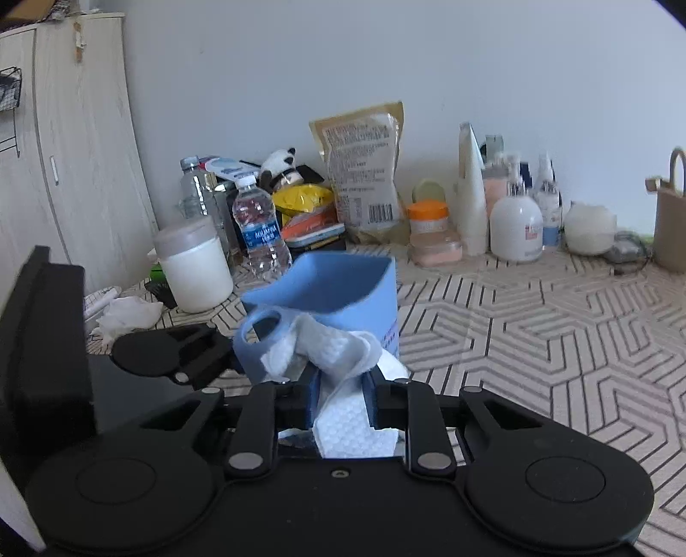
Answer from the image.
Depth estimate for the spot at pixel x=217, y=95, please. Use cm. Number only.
58

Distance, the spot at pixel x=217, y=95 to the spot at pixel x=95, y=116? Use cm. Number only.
43

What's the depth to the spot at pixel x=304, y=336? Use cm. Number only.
12

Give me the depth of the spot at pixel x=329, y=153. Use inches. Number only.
18

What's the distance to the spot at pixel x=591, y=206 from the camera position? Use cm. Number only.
29

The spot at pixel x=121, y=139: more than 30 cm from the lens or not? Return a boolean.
True

